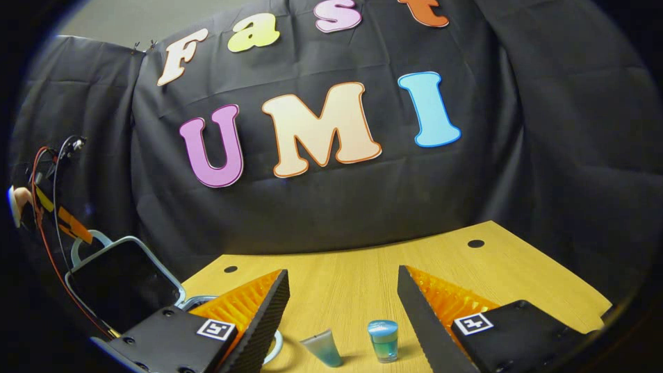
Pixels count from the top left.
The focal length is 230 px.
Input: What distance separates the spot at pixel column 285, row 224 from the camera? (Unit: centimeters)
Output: 78.2 centimeters
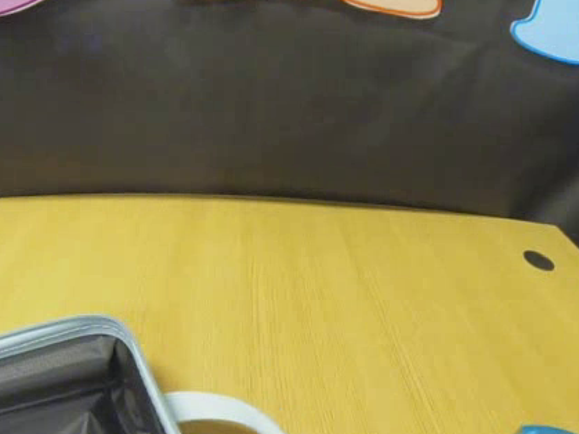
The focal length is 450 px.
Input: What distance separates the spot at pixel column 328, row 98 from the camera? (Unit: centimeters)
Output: 55.4 centimeters
